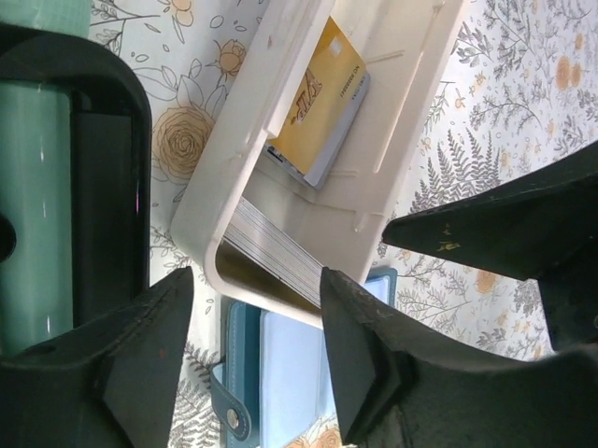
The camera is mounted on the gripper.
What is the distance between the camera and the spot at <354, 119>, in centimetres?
27.1 cm

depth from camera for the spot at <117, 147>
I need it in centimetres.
13.6 cm

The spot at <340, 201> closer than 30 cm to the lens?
yes

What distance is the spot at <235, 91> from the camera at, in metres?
0.211 m

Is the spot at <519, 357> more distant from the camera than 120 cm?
no

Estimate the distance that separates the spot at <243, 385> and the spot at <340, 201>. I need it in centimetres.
12.6 cm

